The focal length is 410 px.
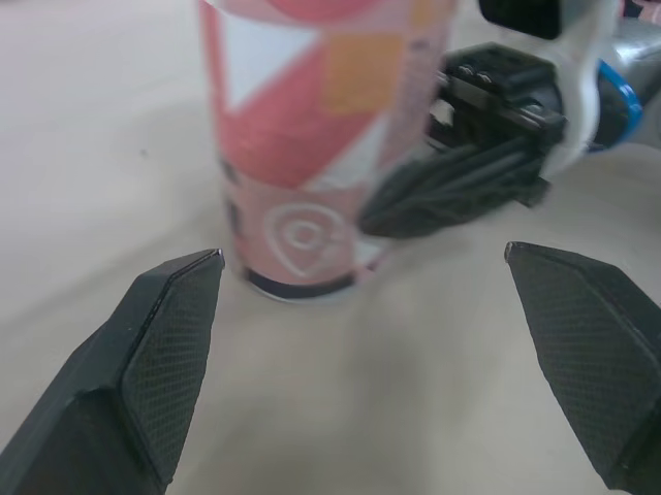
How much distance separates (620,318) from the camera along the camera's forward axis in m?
0.06

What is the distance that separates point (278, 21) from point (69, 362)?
7.8 cm

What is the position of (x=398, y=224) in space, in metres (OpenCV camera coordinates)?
(0.022, -0.007, 0.134)

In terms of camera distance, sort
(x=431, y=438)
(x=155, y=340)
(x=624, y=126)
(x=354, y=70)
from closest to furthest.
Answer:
(x=155, y=340), (x=354, y=70), (x=431, y=438), (x=624, y=126)

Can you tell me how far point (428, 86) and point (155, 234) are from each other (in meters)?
0.12

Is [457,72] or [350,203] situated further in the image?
[457,72]

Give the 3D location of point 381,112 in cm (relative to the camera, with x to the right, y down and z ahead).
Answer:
(1.3, -3.5, 10.7)

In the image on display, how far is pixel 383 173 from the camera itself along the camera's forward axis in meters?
0.12

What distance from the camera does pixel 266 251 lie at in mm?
140

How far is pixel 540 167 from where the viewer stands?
16.1cm

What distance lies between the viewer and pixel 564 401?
0.08 m

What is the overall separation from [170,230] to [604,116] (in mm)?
200

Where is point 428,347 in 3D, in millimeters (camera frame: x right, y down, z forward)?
(34, 35, 142)

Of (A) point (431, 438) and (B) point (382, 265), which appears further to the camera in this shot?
(B) point (382, 265)

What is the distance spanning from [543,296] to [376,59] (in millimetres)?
65

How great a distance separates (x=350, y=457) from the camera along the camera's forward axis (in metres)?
0.11

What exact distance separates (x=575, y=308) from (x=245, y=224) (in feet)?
0.32

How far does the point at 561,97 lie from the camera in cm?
16.7

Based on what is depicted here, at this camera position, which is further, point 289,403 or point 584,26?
point 584,26

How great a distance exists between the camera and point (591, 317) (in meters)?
0.07

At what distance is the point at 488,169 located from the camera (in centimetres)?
14.6

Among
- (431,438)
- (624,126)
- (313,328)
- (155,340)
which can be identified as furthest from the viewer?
(624,126)

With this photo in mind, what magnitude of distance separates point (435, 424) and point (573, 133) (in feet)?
0.43
